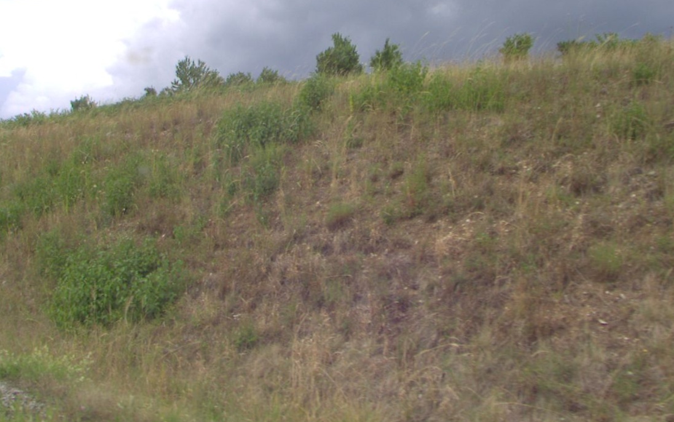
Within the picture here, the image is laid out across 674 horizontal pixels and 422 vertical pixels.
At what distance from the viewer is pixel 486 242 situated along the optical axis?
6.20 metres

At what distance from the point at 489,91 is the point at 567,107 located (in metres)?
1.05

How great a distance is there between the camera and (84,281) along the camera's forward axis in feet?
24.0

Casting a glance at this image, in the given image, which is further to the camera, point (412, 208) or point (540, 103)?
point (540, 103)

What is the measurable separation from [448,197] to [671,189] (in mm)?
2130

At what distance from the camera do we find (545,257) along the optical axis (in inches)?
230

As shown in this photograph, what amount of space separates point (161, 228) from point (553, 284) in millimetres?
5429

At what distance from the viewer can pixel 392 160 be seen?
7970 mm

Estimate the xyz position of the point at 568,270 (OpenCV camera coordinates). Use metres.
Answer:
(2.05, 0.51, 5.65)

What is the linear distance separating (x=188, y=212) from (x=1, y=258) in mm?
3455

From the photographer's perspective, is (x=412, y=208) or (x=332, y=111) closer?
(x=412, y=208)

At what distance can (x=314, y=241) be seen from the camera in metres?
7.15

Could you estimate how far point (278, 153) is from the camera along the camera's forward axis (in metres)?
8.87

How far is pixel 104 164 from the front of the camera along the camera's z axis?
36.8ft

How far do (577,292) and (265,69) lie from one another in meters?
47.8

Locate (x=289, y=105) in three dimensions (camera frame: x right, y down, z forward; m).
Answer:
(-0.84, -1.75, 10.33)

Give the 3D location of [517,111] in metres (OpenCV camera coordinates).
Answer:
(2.19, -1.17, 7.53)

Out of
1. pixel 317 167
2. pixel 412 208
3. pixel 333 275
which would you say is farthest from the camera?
pixel 317 167

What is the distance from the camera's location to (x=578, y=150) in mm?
6881

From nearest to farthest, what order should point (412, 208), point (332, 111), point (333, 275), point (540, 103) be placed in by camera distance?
point (333, 275), point (412, 208), point (540, 103), point (332, 111)

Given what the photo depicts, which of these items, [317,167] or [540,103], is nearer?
[540,103]

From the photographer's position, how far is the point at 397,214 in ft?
23.1

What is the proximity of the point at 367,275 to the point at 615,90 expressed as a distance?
3956mm
